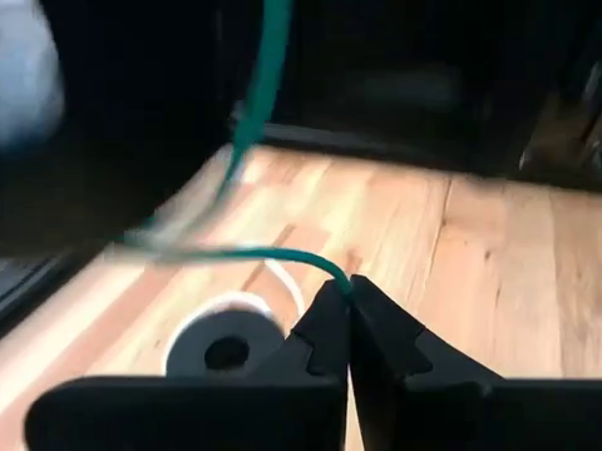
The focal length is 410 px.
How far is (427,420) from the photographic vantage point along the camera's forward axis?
0.166 feet

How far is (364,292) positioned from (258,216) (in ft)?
0.976

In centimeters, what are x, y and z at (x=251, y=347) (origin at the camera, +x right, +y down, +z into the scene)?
(-2.8, 6.9, 23.0)

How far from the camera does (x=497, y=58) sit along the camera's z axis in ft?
0.229

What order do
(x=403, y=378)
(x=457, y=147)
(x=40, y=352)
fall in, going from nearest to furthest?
1. (x=403, y=378)
2. (x=457, y=147)
3. (x=40, y=352)

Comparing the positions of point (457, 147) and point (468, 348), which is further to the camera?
point (468, 348)

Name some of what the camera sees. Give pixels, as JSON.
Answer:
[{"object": "teal cord", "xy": [330, 268]}]

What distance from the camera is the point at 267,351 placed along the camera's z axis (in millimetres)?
227

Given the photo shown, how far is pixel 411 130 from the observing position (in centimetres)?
8.3

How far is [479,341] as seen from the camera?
258mm

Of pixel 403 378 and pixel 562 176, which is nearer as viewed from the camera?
pixel 403 378

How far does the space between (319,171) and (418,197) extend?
0.111 metres

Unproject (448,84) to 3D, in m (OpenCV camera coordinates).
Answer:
(0.028, -0.027, 0.078)

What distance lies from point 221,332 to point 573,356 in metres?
0.216

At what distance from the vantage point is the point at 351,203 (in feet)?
1.274

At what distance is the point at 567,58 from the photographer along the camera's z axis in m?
0.064

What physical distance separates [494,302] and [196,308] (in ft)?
0.704

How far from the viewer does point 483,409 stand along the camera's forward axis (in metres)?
0.038
